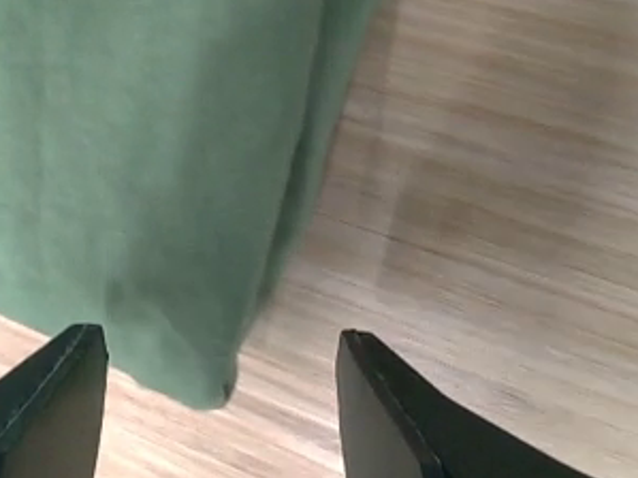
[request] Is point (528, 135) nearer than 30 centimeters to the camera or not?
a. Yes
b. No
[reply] a. Yes
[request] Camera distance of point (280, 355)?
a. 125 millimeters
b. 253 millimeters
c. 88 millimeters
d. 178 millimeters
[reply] d. 178 millimeters
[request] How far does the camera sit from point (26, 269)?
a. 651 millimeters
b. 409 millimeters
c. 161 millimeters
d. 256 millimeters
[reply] c. 161 millimeters
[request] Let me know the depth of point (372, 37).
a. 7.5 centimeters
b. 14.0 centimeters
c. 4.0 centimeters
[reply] b. 14.0 centimeters
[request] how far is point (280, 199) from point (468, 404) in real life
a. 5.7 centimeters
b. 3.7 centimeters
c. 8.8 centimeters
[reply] a. 5.7 centimeters
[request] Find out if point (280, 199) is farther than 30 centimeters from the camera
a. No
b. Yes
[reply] a. No
